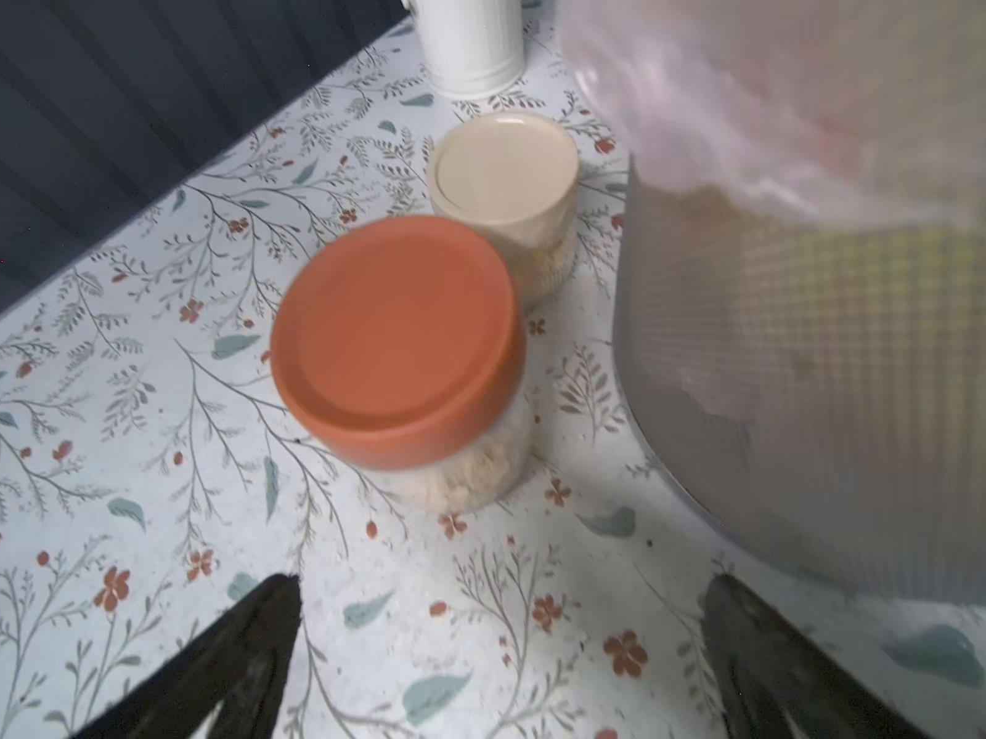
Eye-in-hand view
How close are the fingertips to the cream lid @ (504,167), distance-wise? Reply in plain English. I estimate 18.3 centimeters.
The terracotta lid @ (395,338) - right of the hand or not? No
In the wrist-mounted camera's picture, how far above or below the tool's aim does the terracotta lid @ (395,338) appear? Reply in plain English. Go 3.9 centimeters up.
Along the approach vector, what's the offset from the TCP to the terracotta lid @ (395,338)? Reply in plain English. About 5.1 centimeters, forward only.
